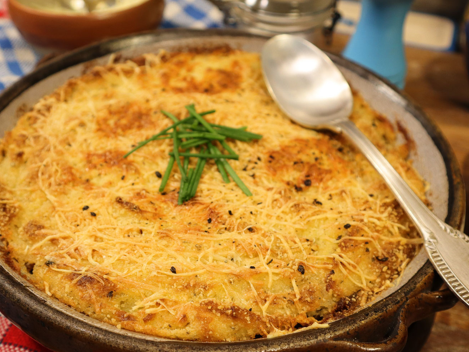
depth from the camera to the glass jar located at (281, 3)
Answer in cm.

54.5cm

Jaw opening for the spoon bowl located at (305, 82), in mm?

44mm

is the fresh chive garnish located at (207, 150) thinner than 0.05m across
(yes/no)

No

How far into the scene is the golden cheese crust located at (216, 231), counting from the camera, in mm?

401mm

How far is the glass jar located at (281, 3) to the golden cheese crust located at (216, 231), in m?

0.221m

